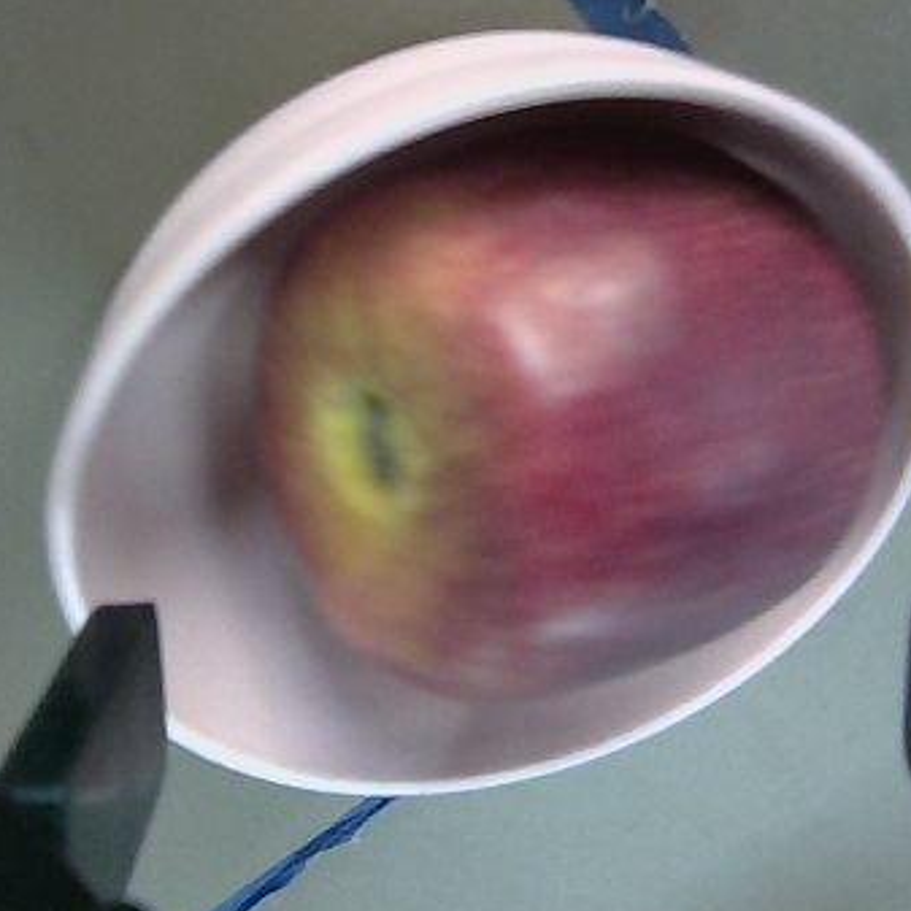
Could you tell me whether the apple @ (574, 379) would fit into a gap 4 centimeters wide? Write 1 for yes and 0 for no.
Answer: 0
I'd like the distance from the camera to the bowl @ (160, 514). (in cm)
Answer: 19.8 centimeters
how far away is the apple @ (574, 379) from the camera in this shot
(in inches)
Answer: 5.9 inches
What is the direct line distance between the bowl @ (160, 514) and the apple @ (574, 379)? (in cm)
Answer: 8.1 centimeters
